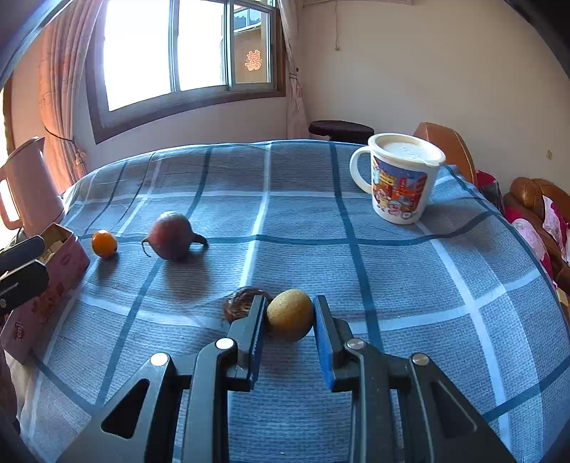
Input: Is the small tan fruit at x=291, y=311 less broad than 0.01 meters? Return a boolean.
Output: false
Input: Direction check: does moving the small orange fruit at x=103, y=243 to the small tan fruit at x=291, y=311 mean going left or right in the image?
Output: right
Input: Which way must the purple fruit at x=171, y=237 move to reach the small tan fruit at x=291, y=311, left or right?
Output: right
Input: quick depth q: does the small orange fruit at x=103, y=243 need to go farther from the cam or closer to the cam to get to the small tan fruit at x=291, y=311?
Output: closer
